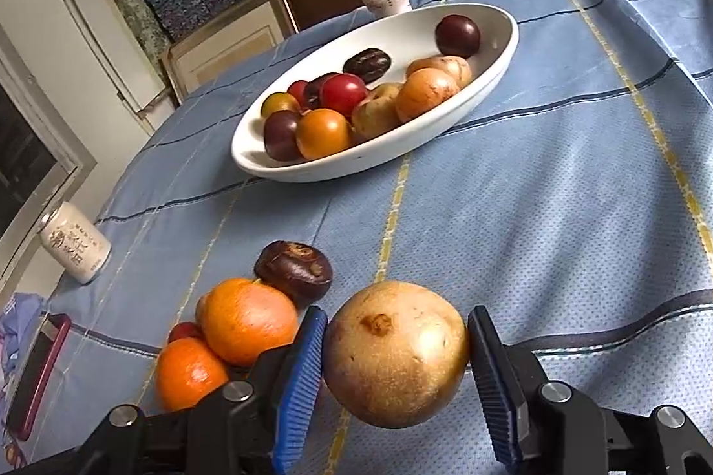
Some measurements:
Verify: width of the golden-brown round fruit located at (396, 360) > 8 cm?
No.

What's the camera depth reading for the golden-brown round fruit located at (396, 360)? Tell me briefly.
About 10.2 cm.

